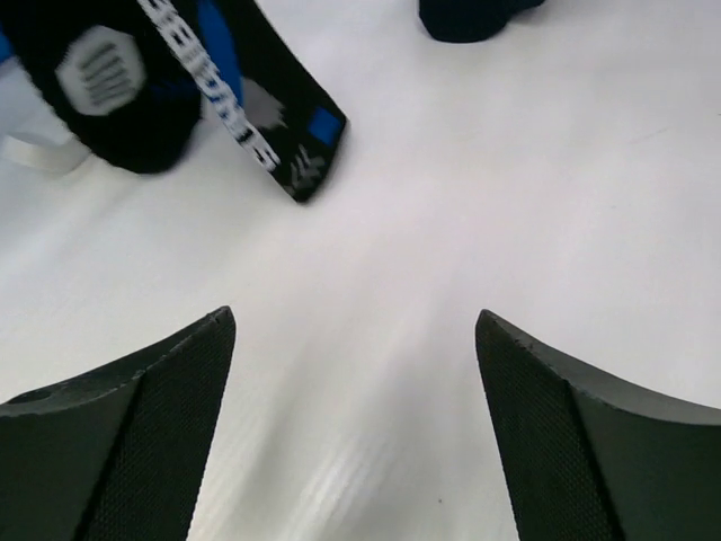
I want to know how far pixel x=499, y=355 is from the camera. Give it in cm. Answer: 12.6
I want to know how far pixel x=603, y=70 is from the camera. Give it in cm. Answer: 34.4
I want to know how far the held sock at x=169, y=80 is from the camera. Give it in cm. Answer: 26.2
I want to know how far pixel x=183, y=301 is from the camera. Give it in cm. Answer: 24.3
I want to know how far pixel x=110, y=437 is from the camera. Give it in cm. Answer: 7.7
